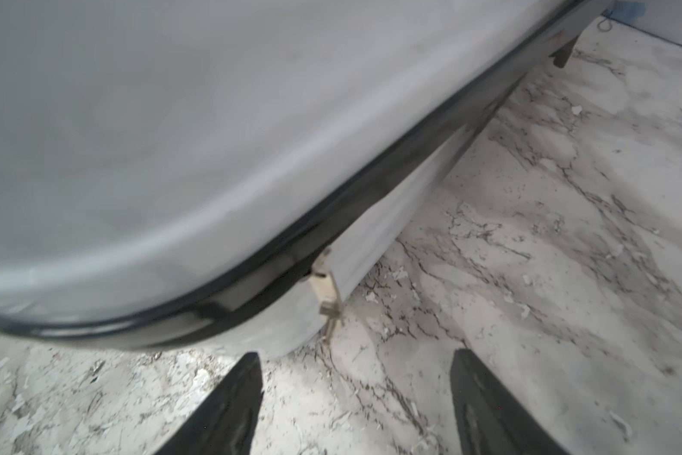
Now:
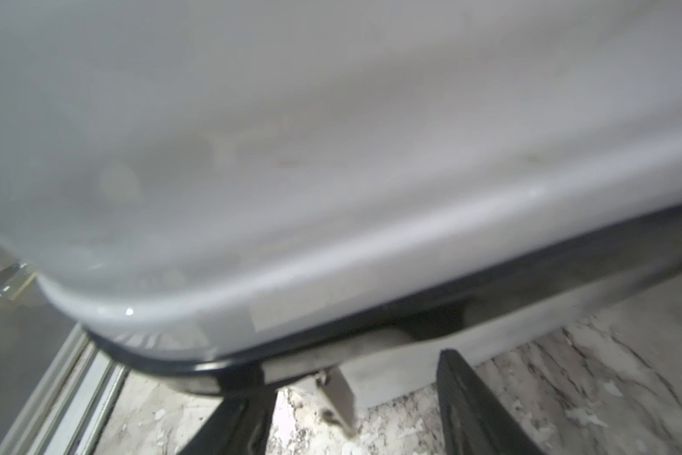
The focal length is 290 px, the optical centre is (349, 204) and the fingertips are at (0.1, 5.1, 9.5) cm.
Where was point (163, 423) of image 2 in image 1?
[8, 367]
